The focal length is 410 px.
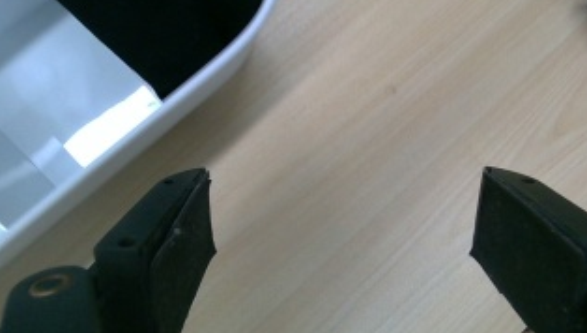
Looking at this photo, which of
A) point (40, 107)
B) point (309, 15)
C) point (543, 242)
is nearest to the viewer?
point (543, 242)

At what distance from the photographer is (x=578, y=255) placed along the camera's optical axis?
6.4cm

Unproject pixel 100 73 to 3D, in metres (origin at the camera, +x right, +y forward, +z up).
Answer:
(-0.084, 0.177, 0.040)

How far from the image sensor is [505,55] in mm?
213

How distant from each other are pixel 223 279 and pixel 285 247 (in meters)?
0.033

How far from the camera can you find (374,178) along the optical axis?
0.203 m

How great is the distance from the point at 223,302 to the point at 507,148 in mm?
168

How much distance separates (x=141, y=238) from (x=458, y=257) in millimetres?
187

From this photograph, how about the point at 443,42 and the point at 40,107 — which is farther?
the point at 443,42

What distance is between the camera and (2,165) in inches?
5.89

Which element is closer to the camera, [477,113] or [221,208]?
[221,208]

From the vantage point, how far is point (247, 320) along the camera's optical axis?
195 mm

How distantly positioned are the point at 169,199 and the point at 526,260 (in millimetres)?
72

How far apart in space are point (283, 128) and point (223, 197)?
0.142 ft

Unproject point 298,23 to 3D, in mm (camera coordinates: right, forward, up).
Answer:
(2, 194, 68)

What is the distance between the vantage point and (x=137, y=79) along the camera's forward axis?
180 mm

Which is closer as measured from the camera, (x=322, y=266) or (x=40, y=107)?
(x=40, y=107)

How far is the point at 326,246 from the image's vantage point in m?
0.200

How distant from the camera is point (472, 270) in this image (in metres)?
0.214

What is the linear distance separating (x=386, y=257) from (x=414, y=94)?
8.4cm

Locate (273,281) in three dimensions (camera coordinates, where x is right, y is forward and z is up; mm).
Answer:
(-9, 196, -56)

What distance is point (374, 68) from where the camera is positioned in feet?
0.659

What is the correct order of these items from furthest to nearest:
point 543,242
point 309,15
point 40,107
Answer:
1. point 309,15
2. point 40,107
3. point 543,242
